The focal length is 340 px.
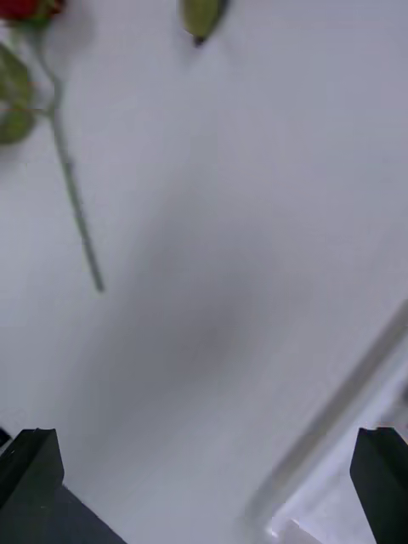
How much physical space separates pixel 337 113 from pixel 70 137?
10.44 inches

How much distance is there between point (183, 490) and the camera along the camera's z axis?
0.379 meters

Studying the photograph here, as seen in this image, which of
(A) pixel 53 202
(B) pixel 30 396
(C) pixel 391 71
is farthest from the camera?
(B) pixel 30 396

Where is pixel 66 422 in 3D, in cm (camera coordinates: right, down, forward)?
(-17.1, 19.1, 42.6)

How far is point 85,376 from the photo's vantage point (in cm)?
40.2

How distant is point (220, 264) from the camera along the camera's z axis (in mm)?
320

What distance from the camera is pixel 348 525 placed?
0.310 metres

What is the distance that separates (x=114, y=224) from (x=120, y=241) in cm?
1.9

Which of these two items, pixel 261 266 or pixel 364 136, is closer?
pixel 364 136

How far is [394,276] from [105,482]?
0.411 metres

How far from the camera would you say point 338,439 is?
0.995 ft

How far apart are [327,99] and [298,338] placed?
205 millimetres

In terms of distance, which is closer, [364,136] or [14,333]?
[364,136]

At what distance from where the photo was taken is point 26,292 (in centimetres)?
41.4

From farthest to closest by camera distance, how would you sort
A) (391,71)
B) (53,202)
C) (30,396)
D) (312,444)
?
(30,396) → (53,202) → (312,444) → (391,71)

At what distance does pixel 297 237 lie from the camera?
292 millimetres

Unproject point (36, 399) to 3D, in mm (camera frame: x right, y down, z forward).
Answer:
(-216, 168, 439)

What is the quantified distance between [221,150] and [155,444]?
326 mm

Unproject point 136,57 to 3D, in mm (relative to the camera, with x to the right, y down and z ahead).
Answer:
(-61, -207, 316)

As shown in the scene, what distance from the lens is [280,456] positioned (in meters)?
0.330

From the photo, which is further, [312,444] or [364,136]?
[312,444]

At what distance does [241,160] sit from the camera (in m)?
0.298

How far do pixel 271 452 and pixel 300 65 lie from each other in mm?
355
